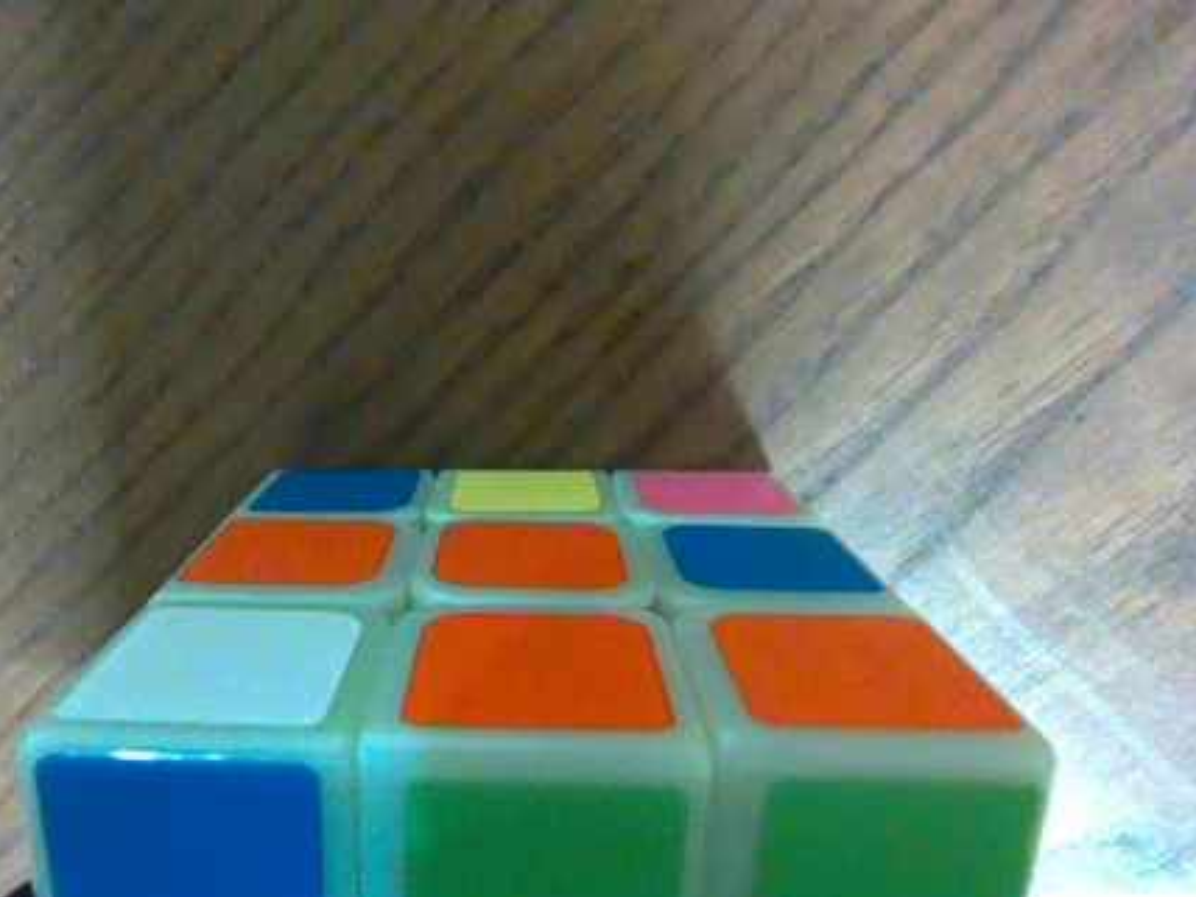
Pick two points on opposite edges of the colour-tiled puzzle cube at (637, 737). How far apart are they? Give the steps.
Real span ≈ 5.6 cm
Edges: (26, 737), (1038, 737)
Apparent span = 1038 − 26 = 1012 px
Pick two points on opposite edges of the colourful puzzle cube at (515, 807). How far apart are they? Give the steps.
Real span ≈ 1.9 cm
Edges: (361, 807), (705, 807)
Apparent span = 705 − 361 = 344 px
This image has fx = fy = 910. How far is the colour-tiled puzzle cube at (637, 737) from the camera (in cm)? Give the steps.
Distance from the camera = focal length × real span / apparent span = 910 × 5.6 / 1012 = 5.0 cm
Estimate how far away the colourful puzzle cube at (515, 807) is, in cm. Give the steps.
Distance from the camera = focal length × real span / apparent span = 910 × 1.9 / 344 = 5.0 cm
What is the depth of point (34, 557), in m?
0.104
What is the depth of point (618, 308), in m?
0.095
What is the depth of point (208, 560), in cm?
7.3
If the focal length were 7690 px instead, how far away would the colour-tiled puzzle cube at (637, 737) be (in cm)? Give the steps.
Distance from the camera = focal length × real span / apparent span = 7690 × 5.6 / 1012 = 42.6 cm
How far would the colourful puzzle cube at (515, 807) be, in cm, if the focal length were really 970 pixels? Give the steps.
Distance from the camera = focal length × real span / apparent span = 970 × 1.9 / 344 = 5.4 cm
